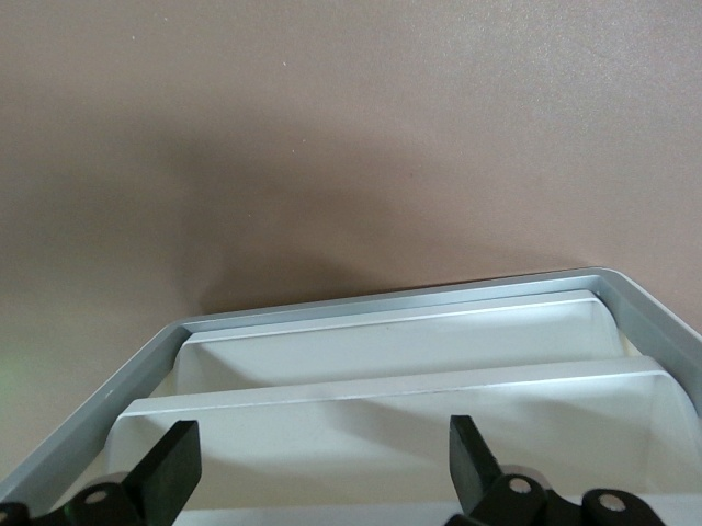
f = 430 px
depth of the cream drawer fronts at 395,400 0.19 m.
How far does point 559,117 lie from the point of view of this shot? 0.22 m.
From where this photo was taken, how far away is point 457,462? 0.14 m.
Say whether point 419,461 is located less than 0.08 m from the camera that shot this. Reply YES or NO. NO.
